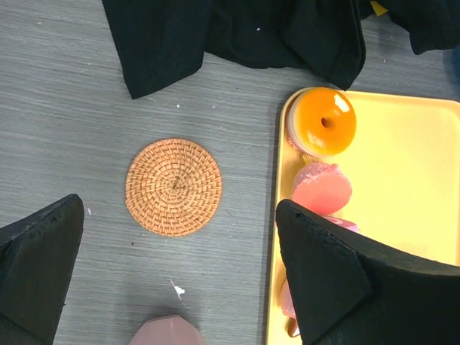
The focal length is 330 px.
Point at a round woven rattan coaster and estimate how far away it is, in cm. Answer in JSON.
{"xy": [173, 181], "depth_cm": 32.6}
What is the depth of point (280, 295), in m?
0.334
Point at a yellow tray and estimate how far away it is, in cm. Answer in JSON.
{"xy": [406, 162], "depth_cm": 35.3}
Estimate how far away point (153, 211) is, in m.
0.326
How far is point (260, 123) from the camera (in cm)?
34.0
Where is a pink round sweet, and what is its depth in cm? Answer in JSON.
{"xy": [322, 187], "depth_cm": 30.3}
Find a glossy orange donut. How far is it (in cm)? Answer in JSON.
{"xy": [322, 115], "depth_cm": 31.3}
